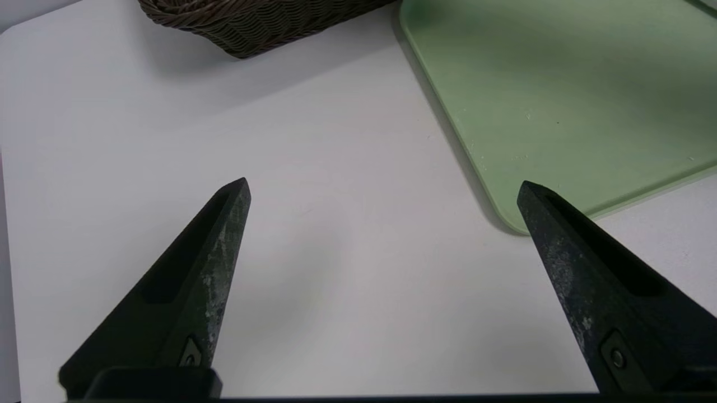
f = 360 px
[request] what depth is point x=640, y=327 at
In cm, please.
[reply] 7.1
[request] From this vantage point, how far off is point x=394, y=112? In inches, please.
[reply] 13.2
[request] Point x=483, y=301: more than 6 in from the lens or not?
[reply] Yep
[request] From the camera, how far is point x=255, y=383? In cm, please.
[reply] 28.2
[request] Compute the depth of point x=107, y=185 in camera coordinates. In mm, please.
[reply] 347
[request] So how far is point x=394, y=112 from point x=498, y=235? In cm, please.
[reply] 14.3
